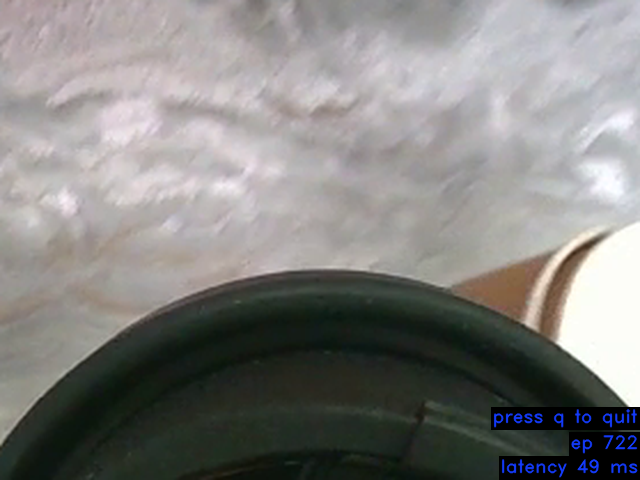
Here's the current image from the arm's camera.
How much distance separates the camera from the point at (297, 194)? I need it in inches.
13.5 inches
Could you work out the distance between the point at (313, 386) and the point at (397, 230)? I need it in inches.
11.3 inches
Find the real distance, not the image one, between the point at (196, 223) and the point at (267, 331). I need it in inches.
9.1 inches
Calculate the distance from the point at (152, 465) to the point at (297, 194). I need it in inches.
10.6 inches
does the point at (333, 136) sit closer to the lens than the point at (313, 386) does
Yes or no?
no
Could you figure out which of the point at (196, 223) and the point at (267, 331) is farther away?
the point at (196, 223)
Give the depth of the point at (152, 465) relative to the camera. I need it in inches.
3.1 inches
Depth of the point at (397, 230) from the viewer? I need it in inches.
14.4 inches
